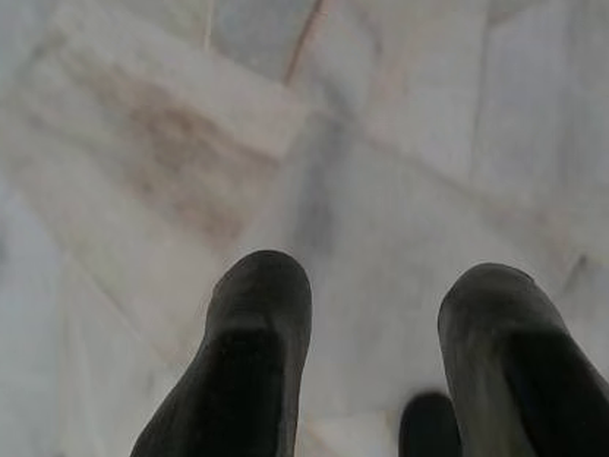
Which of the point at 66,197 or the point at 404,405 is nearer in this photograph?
the point at 404,405

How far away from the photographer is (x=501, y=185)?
25.86 inches

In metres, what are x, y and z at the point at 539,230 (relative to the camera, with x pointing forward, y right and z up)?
(0.646, 0.262, -0.003)

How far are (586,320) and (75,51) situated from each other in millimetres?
664

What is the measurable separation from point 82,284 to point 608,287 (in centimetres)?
59.1

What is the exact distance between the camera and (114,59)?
2.358 ft

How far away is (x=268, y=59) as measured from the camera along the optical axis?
70.0 centimetres

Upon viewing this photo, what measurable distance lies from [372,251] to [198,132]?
243 millimetres

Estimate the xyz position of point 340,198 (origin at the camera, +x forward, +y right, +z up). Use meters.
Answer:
(0.670, 0.042, 0.033)

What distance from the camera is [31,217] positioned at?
0.70 metres

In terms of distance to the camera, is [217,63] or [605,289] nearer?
[605,289]

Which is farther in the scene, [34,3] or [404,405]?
[34,3]

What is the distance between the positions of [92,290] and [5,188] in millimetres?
162

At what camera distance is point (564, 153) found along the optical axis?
2.151ft

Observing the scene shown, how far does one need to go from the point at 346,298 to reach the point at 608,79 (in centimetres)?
38.7

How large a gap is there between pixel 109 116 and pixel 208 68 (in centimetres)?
12.9

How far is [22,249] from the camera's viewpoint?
2.286ft

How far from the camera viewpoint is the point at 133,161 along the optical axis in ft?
2.29

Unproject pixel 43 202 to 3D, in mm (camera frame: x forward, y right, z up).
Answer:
(702, -302, 29)

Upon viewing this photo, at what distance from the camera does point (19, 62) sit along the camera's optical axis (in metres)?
0.73

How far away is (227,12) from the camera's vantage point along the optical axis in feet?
2.34
